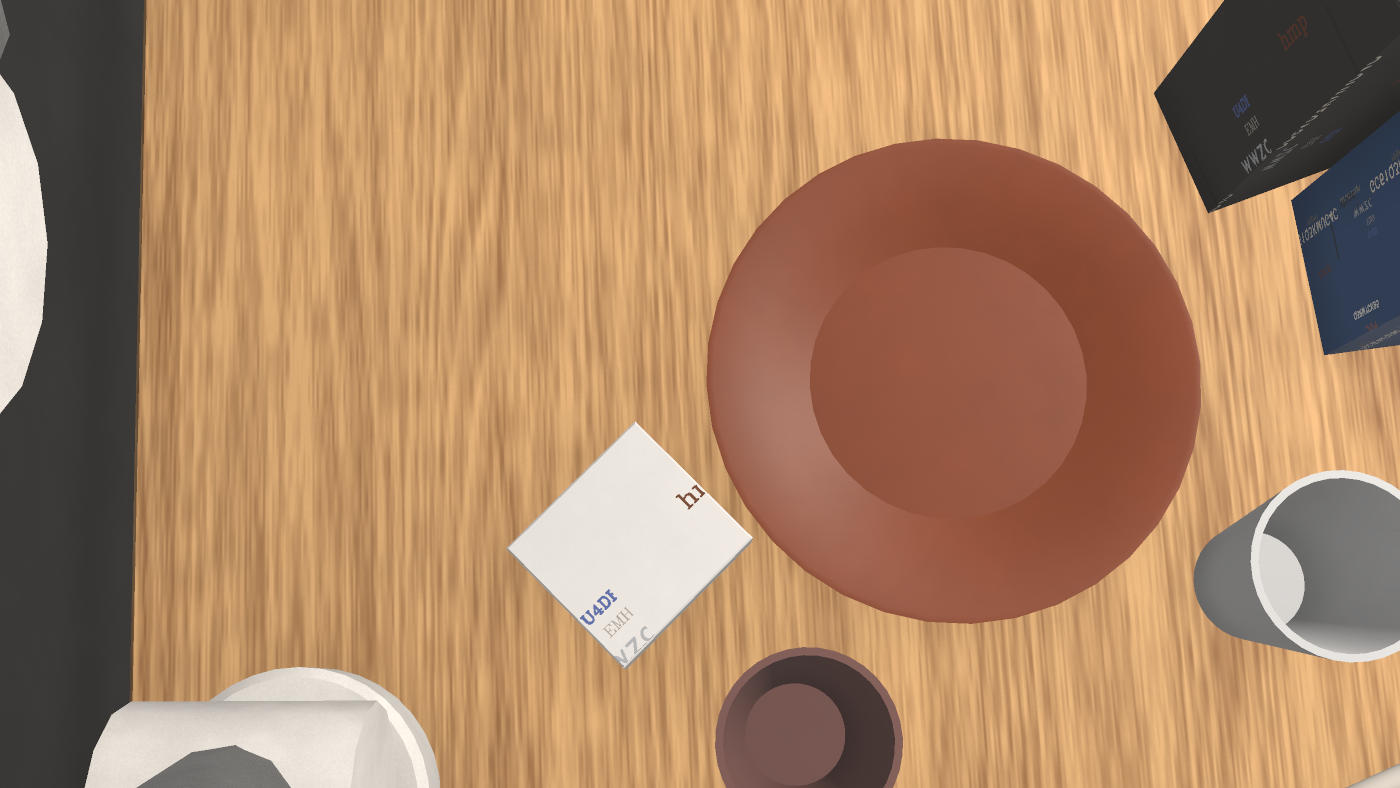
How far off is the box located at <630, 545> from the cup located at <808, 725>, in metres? 0.11 m.
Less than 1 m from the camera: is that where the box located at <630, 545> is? Yes.
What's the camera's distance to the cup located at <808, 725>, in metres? 0.67 m.
